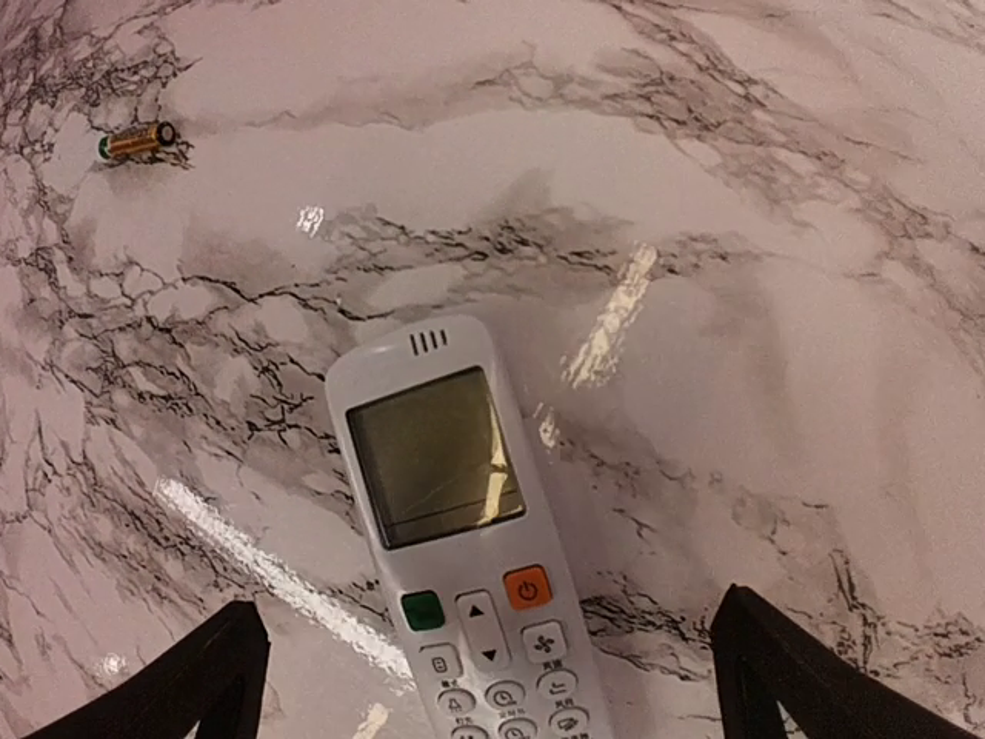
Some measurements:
Since the remote won't move, the battery must go to the right in the image to meet it.
Along the image's vertical axis, the battery is displaced from the remote in this direction: up.
